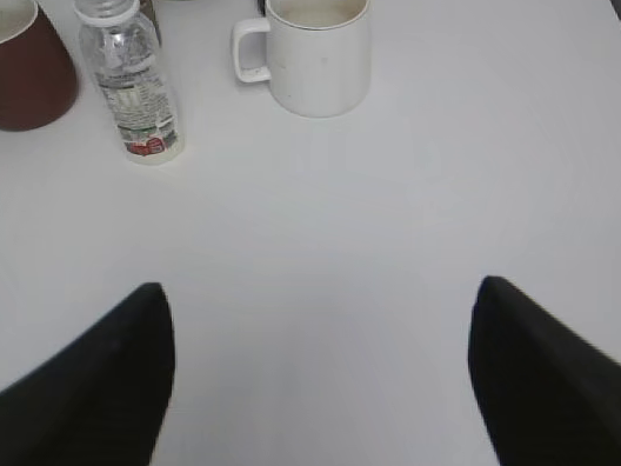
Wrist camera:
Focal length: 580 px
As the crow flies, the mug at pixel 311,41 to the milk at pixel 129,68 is 13.0 centimeters.
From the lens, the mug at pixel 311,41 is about 42.1 centimeters away.
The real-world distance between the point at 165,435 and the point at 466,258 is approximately 21.9 centimeters.
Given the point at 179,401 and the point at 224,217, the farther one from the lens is the point at 224,217.
